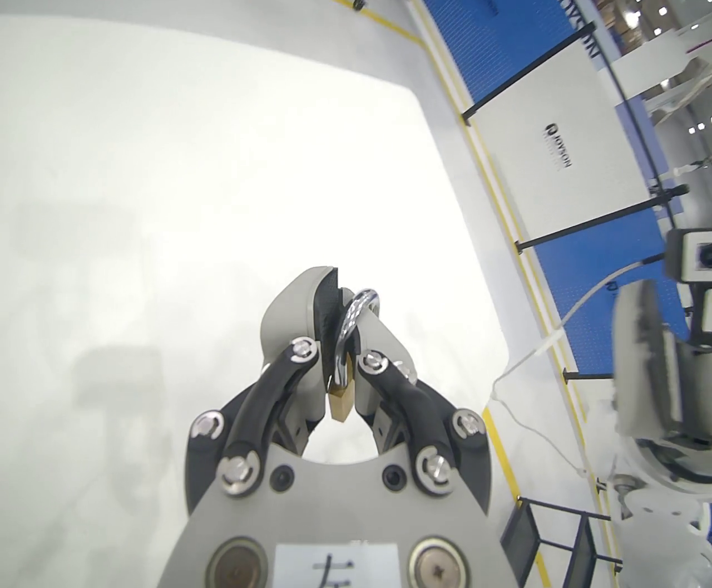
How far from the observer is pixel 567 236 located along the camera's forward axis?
2455 millimetres

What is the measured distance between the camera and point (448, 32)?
243.6cm

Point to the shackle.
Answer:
(357, 312)

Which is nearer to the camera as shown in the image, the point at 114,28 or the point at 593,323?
the point at 114,28

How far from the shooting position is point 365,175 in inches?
14.01

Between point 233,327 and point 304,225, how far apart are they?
12.6 centimetres

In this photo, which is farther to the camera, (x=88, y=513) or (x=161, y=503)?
(x=161, y=503)

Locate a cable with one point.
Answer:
(549, 342)

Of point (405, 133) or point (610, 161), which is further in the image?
point (610, 161)

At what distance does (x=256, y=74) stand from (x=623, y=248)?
314.3cm

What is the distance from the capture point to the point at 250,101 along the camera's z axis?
0.262 m

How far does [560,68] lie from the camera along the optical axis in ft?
6.619

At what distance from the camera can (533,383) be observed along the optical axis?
2.329m

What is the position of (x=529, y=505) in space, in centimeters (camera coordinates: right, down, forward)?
(126.6, 145.7, 170.7)

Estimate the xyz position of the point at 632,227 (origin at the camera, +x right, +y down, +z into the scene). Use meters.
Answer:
(2.410, -0.559, 2.060)

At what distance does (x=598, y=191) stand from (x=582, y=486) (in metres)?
3.140

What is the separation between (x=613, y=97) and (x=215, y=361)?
3196mm

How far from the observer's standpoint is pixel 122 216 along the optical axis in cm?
17.8

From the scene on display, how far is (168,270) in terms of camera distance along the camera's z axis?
191mm
